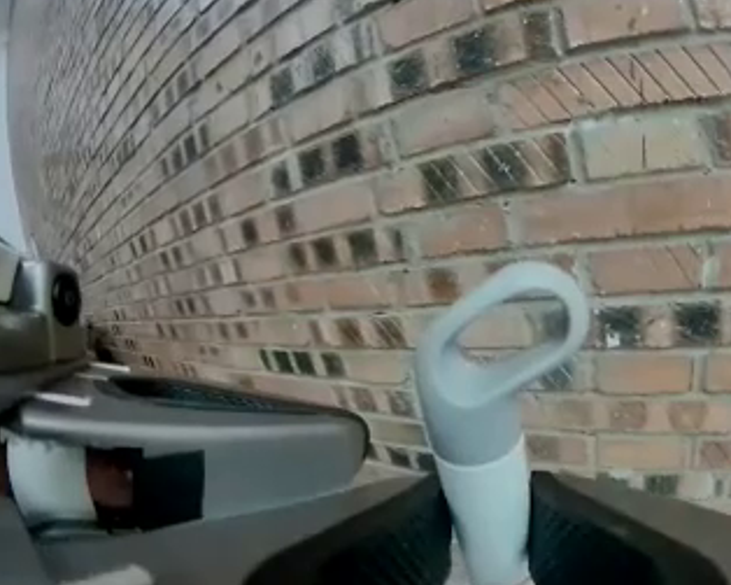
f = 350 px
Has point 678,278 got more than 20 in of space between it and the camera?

No

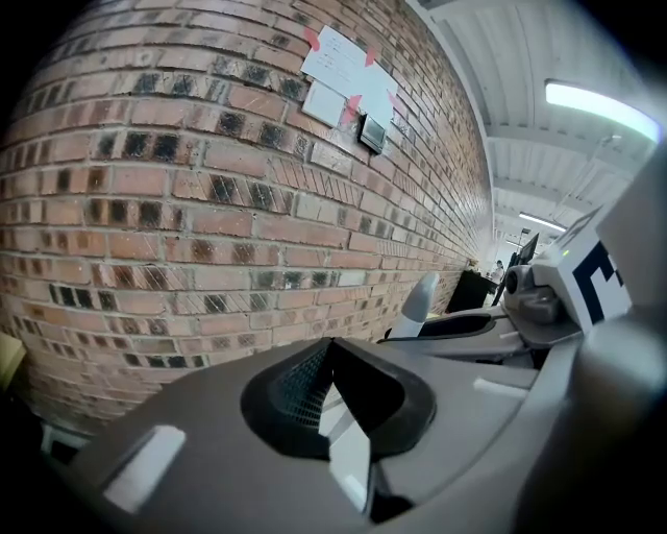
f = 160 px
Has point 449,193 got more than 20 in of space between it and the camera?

Yes

